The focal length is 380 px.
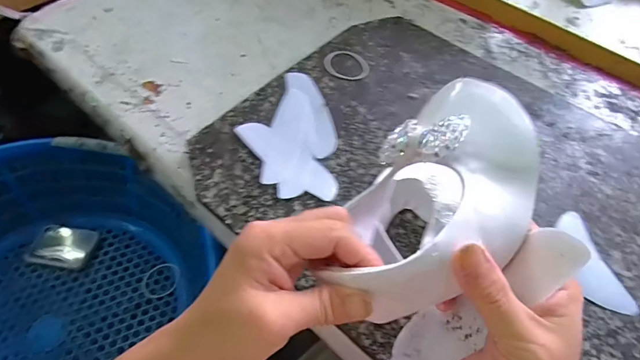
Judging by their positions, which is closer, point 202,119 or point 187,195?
point 187,195

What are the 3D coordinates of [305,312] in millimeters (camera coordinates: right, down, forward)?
(-6, 62, 178)

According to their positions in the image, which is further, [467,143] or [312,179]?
[312,179]

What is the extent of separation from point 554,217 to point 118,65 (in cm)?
55.6

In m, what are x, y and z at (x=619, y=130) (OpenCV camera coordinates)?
(0.347, -0.057, 0.416)

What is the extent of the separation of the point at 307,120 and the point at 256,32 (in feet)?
0.662

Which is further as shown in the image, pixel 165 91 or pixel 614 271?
pixel 165 91

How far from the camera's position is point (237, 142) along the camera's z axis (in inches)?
16.87

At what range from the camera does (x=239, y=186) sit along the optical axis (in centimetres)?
39.8

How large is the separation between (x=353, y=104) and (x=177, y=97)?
0.221 meters

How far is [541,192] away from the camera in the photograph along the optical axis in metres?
0.376

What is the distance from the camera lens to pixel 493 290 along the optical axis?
0.162m

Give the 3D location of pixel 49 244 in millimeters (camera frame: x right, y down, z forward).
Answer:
(-431, 105, 648)

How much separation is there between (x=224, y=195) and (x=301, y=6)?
352 mm

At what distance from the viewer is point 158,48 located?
543 millimetres

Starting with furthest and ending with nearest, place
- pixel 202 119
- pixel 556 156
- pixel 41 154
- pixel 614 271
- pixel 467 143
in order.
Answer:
pixel 41 154
pixel 202 119
pixel 556 156
pixel 614 271
pixel 467 143

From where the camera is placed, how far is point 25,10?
0.597 meters

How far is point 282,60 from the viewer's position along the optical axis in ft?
1.749

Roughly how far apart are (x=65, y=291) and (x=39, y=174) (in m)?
0.196

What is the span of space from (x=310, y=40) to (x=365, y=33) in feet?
0.265

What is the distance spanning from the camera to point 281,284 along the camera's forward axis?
186mm

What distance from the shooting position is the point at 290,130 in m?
0.435

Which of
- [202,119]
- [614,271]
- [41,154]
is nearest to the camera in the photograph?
[614,271]
